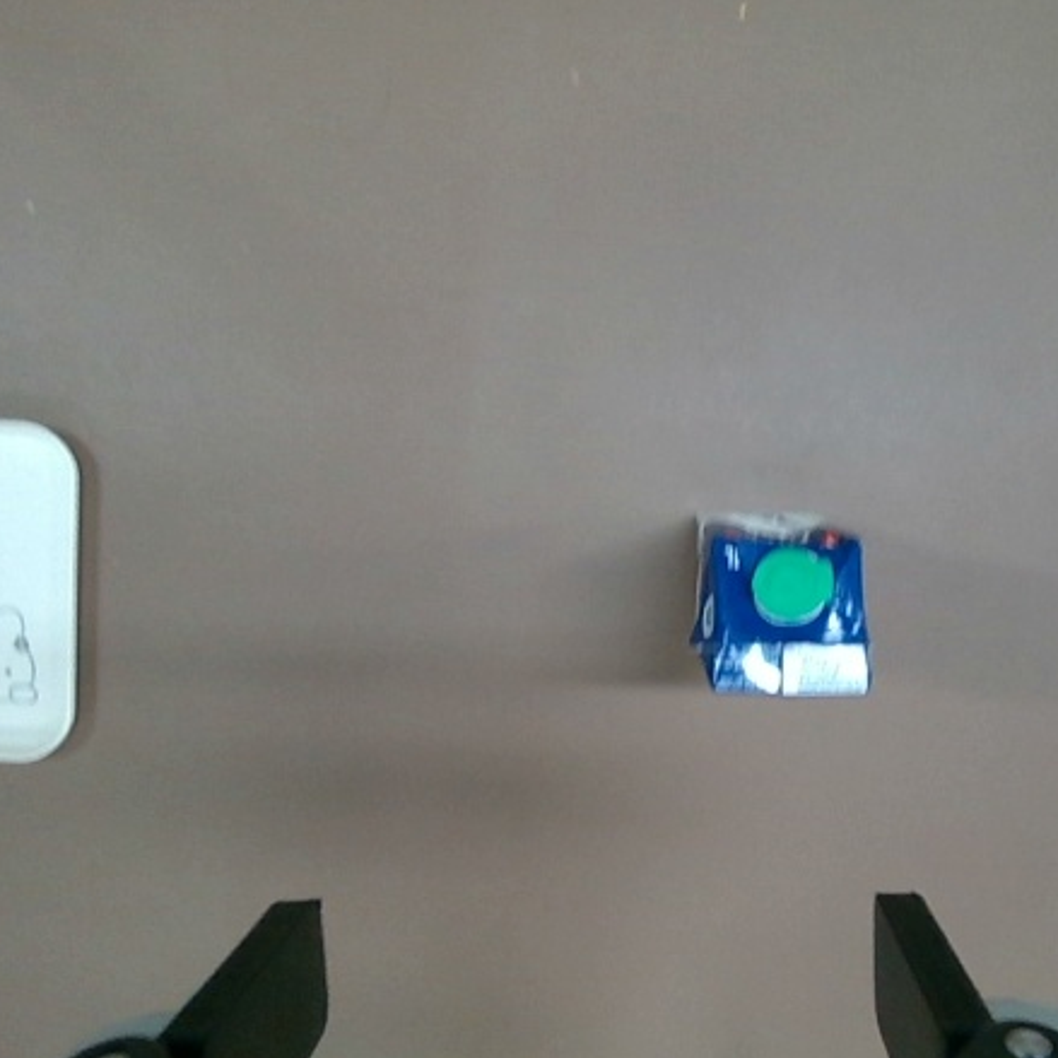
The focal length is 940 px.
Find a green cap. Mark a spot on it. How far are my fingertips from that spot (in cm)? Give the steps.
Where the fingertips would meet: at (600, 912), depth ≈ 16.4 cm
Green cap: at (791, 582), depth ≈ 41.1 cm
Forward = object depth − fingertip depth = 41.1 − 16.4 = 24.7 cm
Right of the fingertips ≈ 6.8 cm
Down from the fingertips ≈ -5.6 cm
Distance = √(forward² + right² + down²) = √(24.7² + 6.8² + (-5.6)²) = 26.2 cm
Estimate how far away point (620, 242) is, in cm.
60.0
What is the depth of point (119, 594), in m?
0.612
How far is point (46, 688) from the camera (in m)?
0.610
